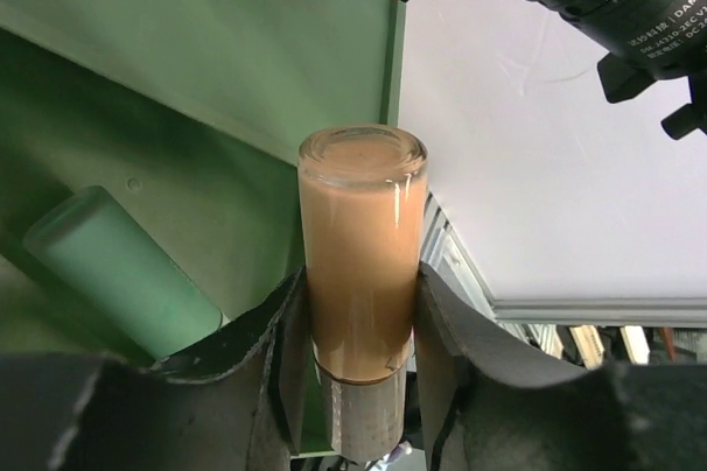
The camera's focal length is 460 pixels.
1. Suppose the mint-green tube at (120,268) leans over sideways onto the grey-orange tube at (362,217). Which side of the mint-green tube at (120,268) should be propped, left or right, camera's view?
Right.
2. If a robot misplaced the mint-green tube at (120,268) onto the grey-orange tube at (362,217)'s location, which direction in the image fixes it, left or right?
Left.
